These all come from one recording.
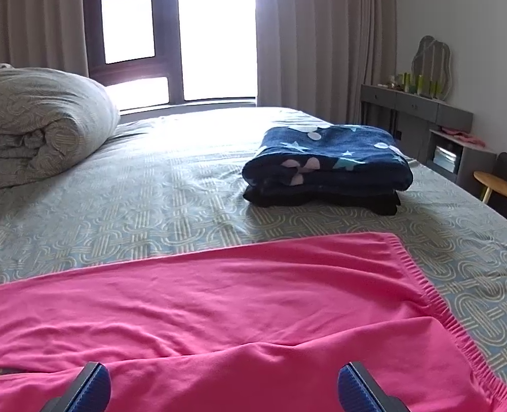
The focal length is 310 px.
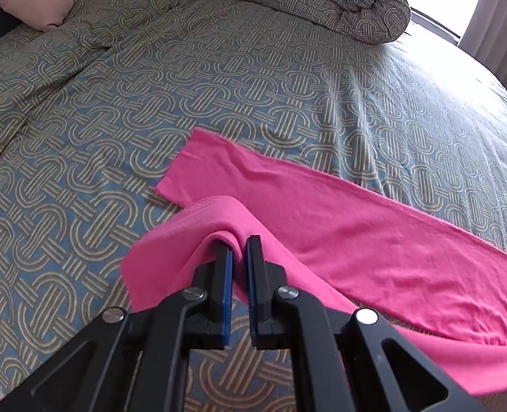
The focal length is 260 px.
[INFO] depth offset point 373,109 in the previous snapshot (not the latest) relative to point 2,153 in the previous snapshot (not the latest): 189.2 centimeters
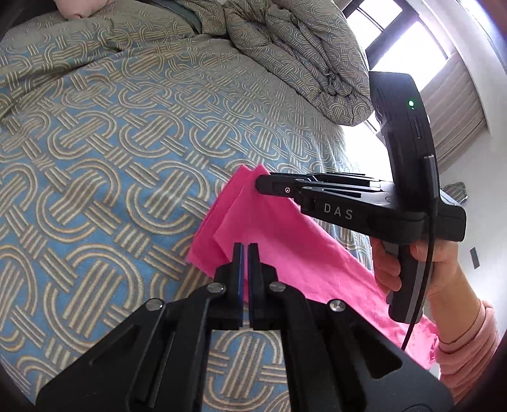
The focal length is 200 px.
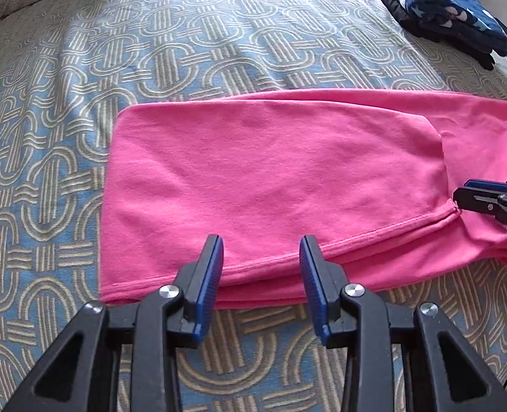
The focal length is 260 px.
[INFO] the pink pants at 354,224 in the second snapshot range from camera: 28.5 centimeters
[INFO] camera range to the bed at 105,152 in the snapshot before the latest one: 15.4 centimeters
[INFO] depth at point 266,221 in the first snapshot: 48.4 centimeters
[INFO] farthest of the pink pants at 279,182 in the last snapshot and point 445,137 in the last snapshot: Point 445,137 in the last snapshot
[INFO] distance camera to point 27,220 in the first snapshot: 54.8 centimeters
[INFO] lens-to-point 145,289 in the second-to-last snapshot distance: 11.7 centimeters
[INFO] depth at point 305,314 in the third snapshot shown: 6.1 centimeters
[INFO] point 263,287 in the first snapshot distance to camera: 34.0 centimeters
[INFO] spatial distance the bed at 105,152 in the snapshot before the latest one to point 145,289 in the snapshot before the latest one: 13.5 centimeters
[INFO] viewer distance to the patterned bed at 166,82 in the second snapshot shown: 37.4 centimeters
